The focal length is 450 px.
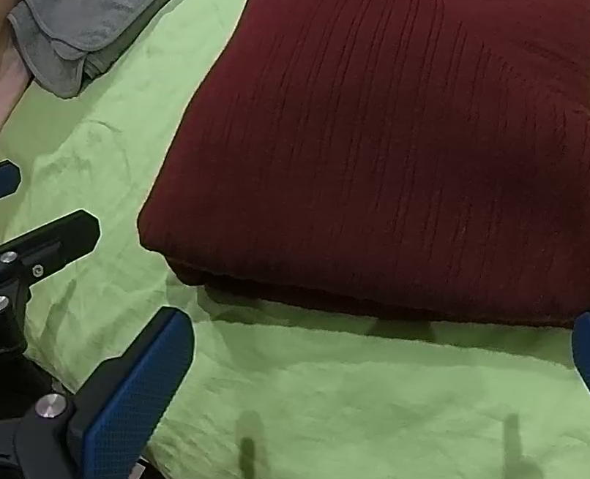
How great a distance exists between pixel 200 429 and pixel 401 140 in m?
0.174

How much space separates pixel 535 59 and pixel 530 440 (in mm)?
164

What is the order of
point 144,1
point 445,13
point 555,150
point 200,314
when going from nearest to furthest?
point 555,150, point 445,13, point 200,314, point 144,1

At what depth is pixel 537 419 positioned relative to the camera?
0.153 metres

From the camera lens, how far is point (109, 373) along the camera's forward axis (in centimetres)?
9.1

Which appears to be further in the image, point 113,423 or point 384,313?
point 384,313

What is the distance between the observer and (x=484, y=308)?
159 mm

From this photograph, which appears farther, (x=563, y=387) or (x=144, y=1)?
(x=144, y=1)

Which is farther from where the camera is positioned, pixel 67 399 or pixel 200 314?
pixel 200 314

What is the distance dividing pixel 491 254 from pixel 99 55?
1.524 ft

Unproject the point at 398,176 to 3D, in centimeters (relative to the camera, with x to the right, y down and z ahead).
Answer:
(3.8, -2.3, 16.4)

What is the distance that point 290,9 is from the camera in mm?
204

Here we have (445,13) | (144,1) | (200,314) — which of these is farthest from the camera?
(144,1)

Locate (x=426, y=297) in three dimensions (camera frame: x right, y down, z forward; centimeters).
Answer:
(4.9, 2.3, 16.6)

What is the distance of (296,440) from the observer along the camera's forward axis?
0.196m

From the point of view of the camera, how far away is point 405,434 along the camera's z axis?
176 millimetres

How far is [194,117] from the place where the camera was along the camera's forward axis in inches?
8.12

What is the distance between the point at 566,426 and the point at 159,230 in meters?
0.192

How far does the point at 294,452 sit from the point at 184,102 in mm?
278

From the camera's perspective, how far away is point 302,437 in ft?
0.642

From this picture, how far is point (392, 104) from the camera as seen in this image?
168 millimetres

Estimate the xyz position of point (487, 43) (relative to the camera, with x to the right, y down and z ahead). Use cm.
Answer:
(8.3, -8.6, 17.2)
